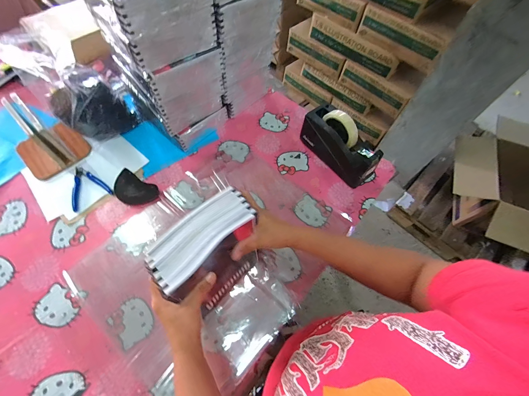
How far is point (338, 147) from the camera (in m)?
0.570
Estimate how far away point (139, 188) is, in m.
0.559
